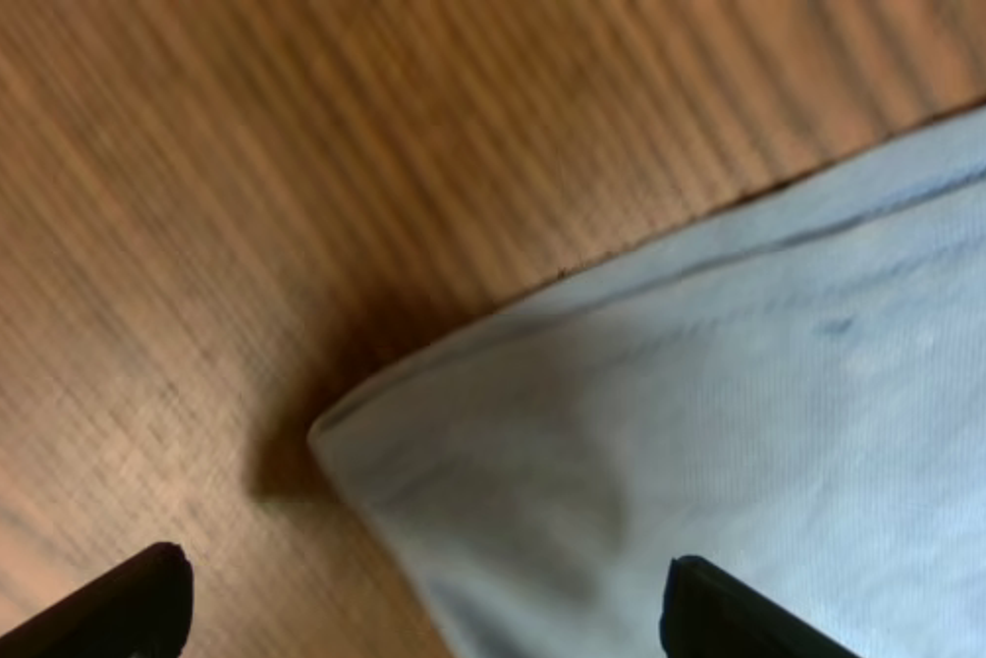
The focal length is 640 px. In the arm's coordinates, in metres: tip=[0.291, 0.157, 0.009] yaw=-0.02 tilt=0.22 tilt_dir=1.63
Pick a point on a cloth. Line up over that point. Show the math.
Cloth: pixel (759, 401)
Where the gripper would land: (428, 523)
Error right in the image ≈ 0.055 m
Error up in the image ≈ 0.024 m
Image right, in the arm's axes = (cos(yaw), sin(yaw)) = (cos(-0.02), sin(-0.02)) = (1.000, -0.020)
Image up, in the arm's axes = (-sin(yaw), cos(yaw)) = (0.020, 1.000)
Move = error right * image right + error up * image up = 0.055 * (1.000, -0.020) + 0.024 * (0.020, 1.000) = (0.055, 0.023) m
Target = tip + move = (0.291, 0.157) + (0.055, 0.023) = (0.346, 0.180) m
Length of the move = sqrt(0.055^2 + 0.023^2) = 0.060 m
Lined up before the move (within 0.02 m)? 0.060 >= 0.02, so no
